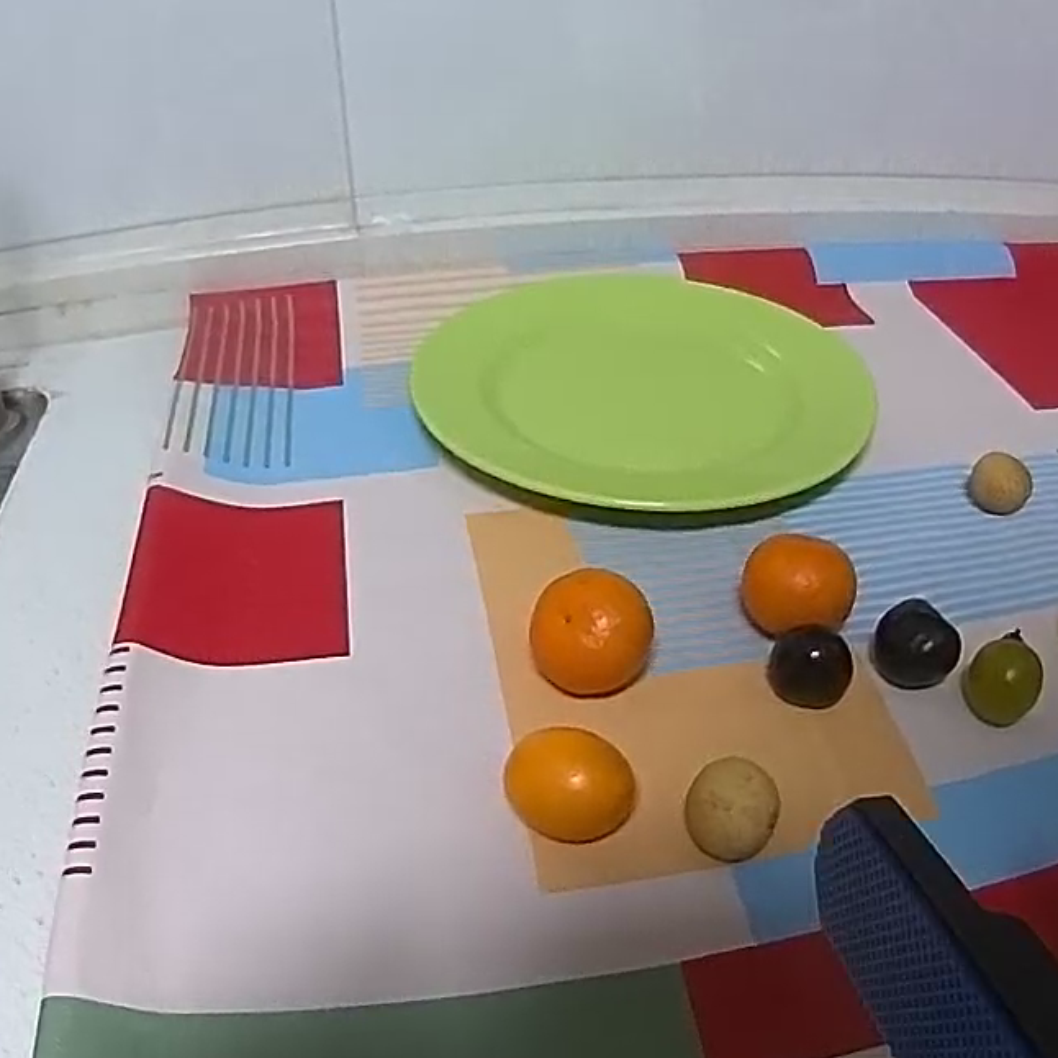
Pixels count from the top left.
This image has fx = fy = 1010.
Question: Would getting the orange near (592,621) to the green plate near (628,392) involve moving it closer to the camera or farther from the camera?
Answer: farther

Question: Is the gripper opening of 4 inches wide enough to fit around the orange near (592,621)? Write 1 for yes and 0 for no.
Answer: 1

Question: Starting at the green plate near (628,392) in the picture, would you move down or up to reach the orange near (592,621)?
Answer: down

